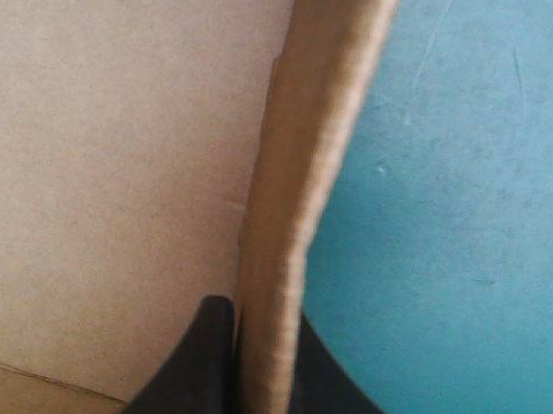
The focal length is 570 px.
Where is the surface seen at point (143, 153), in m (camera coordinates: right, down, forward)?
(-0.041, -0.017, 0.176)

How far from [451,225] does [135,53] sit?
11.0 centimetres

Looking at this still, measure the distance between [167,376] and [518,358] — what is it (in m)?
0.140

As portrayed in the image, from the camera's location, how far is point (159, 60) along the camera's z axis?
16.9 centimetres

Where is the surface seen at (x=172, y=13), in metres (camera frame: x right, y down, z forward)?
(-0.031, -0.057, 0.165)

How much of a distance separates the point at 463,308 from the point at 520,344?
0.070ft

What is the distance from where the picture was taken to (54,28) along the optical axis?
16.8cm

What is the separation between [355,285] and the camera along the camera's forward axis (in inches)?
7.34

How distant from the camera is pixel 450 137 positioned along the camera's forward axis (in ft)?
0.570

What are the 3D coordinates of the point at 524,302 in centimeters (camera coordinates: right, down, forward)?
(7.7, 3.0, 18.5)

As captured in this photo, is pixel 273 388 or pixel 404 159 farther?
pixel 404 159

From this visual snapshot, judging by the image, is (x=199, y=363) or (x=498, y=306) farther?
(x=498, y=306)

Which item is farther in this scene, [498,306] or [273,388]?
[498,306]

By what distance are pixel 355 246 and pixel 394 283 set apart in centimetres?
1.7

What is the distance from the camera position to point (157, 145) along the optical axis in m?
0.175

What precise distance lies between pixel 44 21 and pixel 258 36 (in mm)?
65

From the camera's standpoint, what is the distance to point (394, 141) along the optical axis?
0.174 m

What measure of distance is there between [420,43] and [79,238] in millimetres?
122

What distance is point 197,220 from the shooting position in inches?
7.08

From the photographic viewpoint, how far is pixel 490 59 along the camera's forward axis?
0.550 feet

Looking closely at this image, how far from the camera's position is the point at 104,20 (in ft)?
0.546
